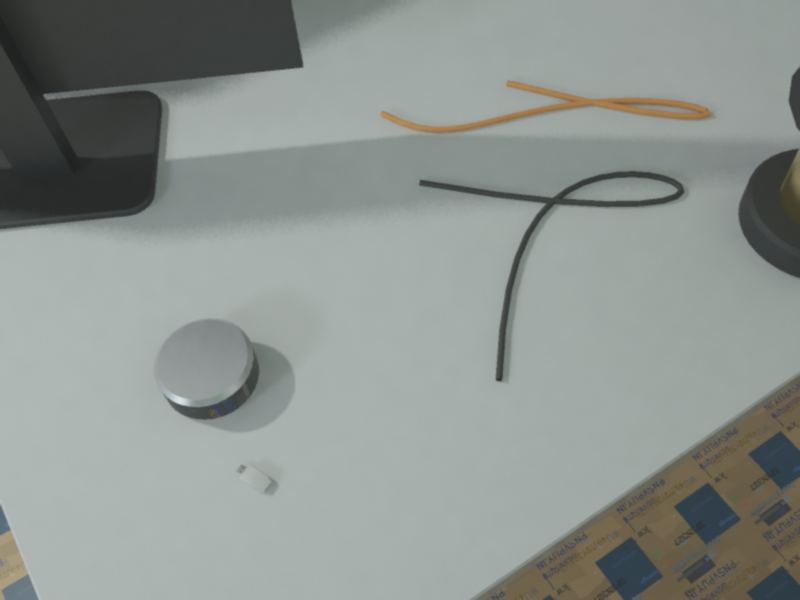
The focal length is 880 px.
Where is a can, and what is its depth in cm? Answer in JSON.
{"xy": [206, 369], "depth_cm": 73.3}
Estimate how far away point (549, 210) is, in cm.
84.6
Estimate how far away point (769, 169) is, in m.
0.814
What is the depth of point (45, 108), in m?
0.833
